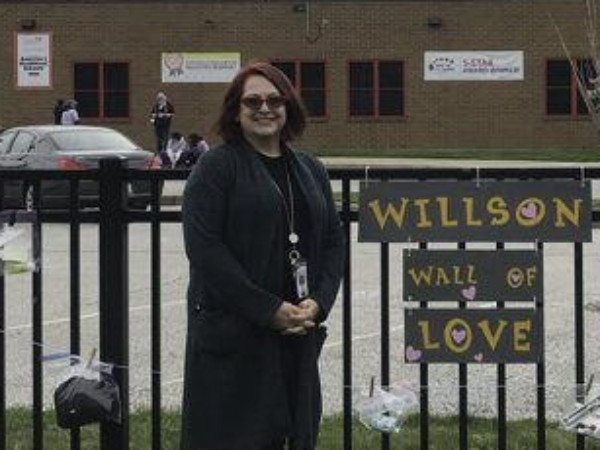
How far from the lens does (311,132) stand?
1440 inches

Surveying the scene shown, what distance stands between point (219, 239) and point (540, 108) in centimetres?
3190

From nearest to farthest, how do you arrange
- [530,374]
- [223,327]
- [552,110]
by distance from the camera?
[223,327], [530,374], [552,110]

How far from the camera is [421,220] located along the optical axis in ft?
12.9

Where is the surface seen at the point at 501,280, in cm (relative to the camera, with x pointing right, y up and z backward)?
(67, -19, -390)

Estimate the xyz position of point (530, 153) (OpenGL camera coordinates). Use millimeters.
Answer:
(6606, 2045, -33363)

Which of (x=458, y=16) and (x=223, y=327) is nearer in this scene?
(x=223, y=327)

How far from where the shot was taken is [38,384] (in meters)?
4.14

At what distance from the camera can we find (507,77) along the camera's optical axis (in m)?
34.4

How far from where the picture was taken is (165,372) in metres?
7.25

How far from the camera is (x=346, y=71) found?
35.4 meters

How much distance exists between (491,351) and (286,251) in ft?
2.79

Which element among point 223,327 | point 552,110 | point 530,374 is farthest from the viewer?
point 552,110

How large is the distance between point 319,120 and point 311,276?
32179 mm

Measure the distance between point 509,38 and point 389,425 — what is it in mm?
31478

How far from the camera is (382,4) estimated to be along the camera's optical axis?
34.9 meters

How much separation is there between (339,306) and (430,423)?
3.73 metres

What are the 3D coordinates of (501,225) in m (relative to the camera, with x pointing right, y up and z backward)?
(0.67, 0.00, -3.87)

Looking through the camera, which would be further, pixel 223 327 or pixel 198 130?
pixel 198 130

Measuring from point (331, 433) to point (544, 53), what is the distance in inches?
1168

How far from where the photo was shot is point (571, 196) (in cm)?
385

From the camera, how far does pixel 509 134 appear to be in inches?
1367
